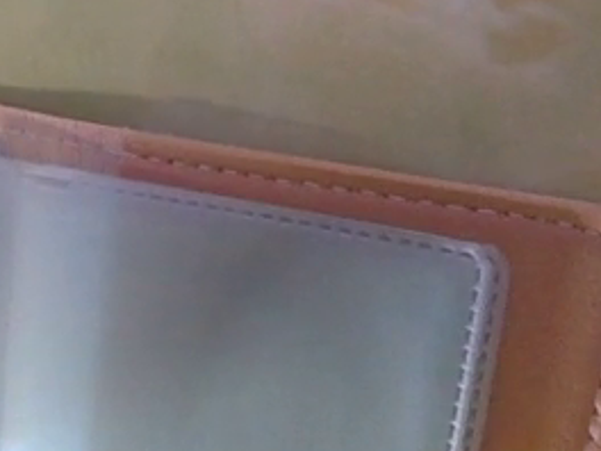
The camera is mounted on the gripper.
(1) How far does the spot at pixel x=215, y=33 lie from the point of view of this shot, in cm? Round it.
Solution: About 10cm.
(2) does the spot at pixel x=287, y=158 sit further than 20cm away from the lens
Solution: No.
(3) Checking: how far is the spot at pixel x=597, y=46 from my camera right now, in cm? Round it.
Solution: About 9cm.
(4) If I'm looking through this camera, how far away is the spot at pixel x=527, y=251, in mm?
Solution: About 95mm.
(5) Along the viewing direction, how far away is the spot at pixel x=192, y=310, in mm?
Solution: About 106mm.
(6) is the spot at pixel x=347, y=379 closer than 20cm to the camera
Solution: Yes.
